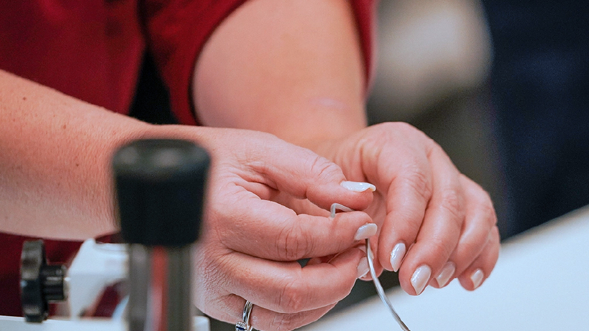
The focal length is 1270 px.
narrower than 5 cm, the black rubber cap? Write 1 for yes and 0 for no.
1
